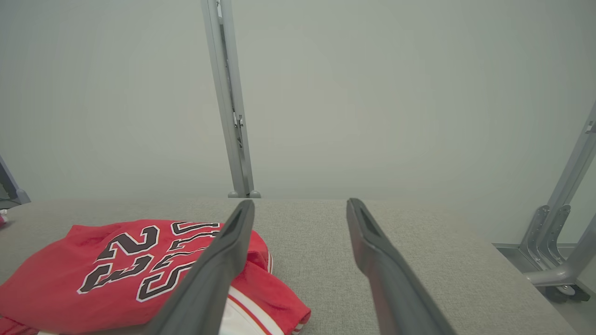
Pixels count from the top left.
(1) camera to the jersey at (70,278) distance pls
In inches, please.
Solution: That's 9.9 inches.
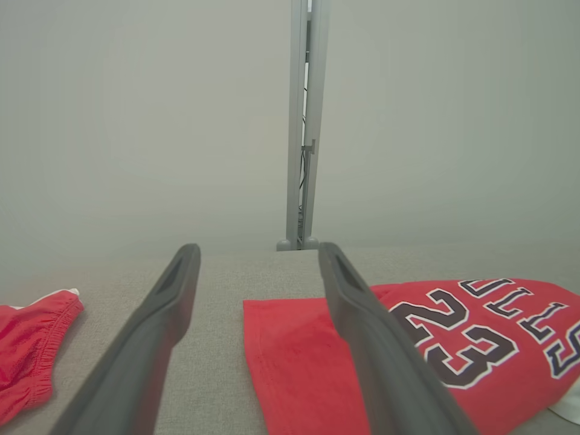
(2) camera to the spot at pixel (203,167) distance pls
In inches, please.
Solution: That's 26.3 inches.
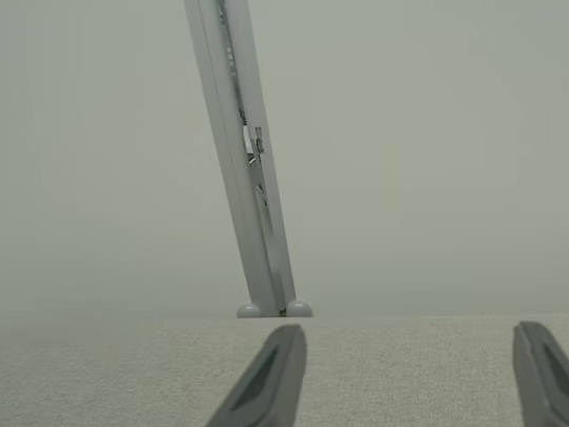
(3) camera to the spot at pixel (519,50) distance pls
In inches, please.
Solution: That's 22.4 inches.
